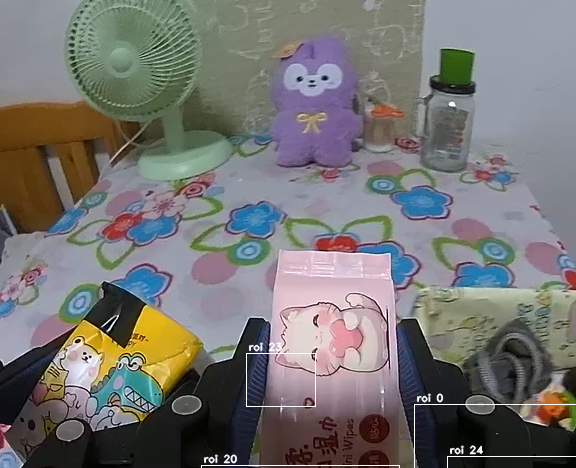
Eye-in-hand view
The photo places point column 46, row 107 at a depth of 28.8 in.
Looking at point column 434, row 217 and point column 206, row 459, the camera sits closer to point column 206, row 459.
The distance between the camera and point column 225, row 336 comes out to 13.6 in.
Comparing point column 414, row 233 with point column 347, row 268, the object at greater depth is point column 414, row 233.
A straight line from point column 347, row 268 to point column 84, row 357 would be 3.7 in long.
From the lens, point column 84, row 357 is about 4.5 in away.
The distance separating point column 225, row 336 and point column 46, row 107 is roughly 28.6 in.
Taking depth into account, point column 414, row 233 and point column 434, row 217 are 1.9 in apart.
